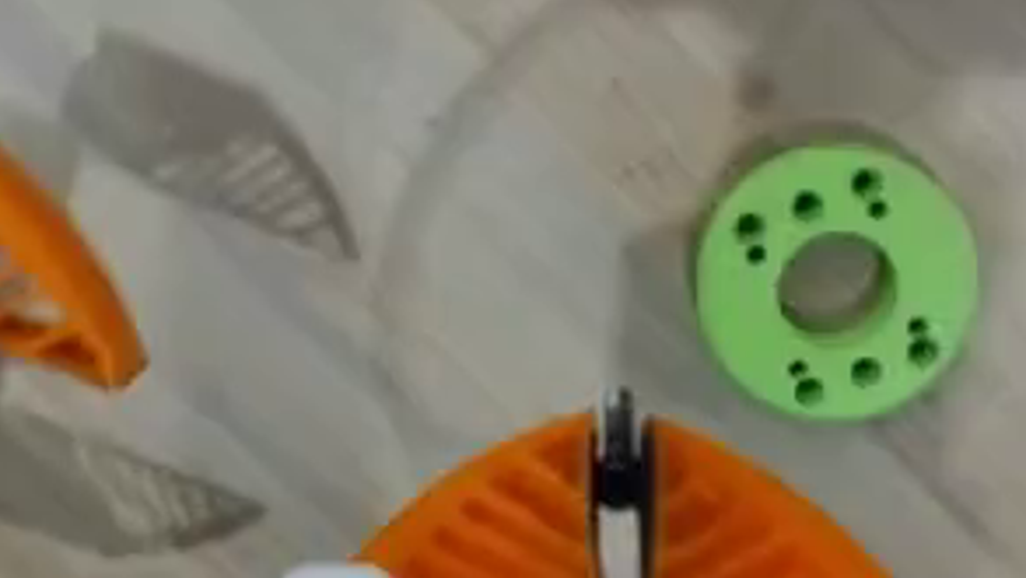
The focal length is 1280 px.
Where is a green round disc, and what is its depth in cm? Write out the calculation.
Location: (835, 278)
Edge pixels: (695, 281), (975, 281)
Size in the image = 975 - 695 = 280 px
Physical size ≈ 8.8 cm
Distance from the camera = focal length * physical size / size in the image = 1280 * 8.8 / 280 = 40.2 cm
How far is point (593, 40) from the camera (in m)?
0.41
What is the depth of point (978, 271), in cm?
42.0
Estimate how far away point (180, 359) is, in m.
0.44
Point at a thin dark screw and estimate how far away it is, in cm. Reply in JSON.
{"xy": [614, 457], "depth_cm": 19.0}
